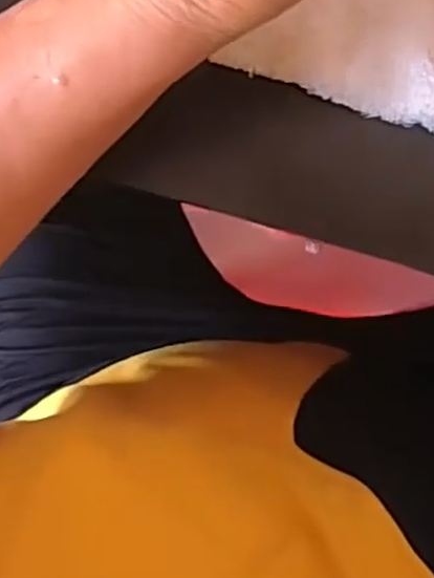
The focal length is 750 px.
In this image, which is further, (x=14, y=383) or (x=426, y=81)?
(x=14, y=383)

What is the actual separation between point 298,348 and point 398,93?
170 millimetres

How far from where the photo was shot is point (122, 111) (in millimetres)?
243

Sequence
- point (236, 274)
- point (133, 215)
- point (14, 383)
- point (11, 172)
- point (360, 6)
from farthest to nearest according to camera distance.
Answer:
point (236, 274) → point (133, 215) → point (14, 383) → point (360, 6) → point (11, 172)

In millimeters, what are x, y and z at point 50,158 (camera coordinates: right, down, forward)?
(-57, -45, 252)

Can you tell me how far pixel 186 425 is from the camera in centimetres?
29.1

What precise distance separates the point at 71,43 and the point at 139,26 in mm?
23

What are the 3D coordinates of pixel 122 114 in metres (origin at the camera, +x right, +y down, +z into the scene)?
(-0.032, -0.058, 0.245)

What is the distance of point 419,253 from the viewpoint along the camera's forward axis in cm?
31.4

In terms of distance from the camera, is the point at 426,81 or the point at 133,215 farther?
the point at 133,215

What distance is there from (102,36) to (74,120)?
3.0 centimetres

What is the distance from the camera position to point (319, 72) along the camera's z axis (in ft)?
0.96

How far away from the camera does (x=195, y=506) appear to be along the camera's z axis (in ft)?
0.83

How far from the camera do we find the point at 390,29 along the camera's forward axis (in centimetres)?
28.3

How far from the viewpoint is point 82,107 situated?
0.23 m

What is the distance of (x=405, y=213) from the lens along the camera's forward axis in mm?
313

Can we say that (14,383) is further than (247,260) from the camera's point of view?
No

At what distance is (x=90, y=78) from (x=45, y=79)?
0.01m

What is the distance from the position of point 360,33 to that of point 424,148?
0.181 feet

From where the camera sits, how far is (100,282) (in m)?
0.55

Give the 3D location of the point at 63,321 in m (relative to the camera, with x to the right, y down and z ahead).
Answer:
(-0.109, 0.022, 0.529)

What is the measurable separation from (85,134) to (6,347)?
0.30m

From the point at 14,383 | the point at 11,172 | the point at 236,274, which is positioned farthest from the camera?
the point at 236,274
